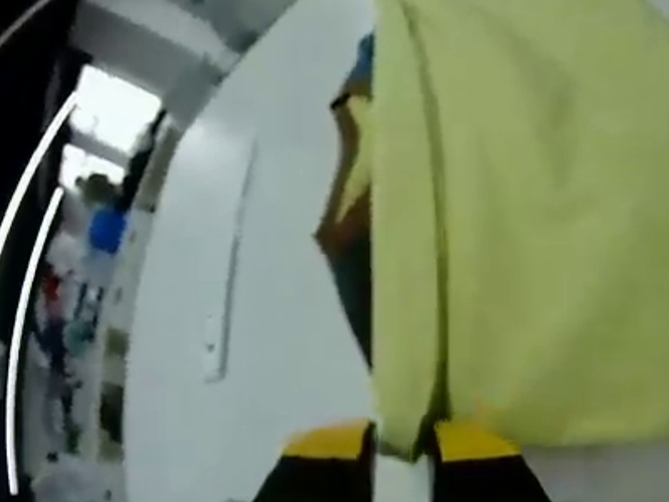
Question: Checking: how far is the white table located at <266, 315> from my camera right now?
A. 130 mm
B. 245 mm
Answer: B

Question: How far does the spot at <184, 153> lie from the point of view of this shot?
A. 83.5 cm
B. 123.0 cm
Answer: A

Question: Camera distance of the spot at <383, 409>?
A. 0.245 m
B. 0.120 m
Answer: B

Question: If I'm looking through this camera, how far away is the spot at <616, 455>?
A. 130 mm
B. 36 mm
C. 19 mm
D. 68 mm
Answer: D

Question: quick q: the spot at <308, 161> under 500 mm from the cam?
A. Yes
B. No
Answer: A

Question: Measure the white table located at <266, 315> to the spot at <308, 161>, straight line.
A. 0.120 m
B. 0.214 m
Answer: A

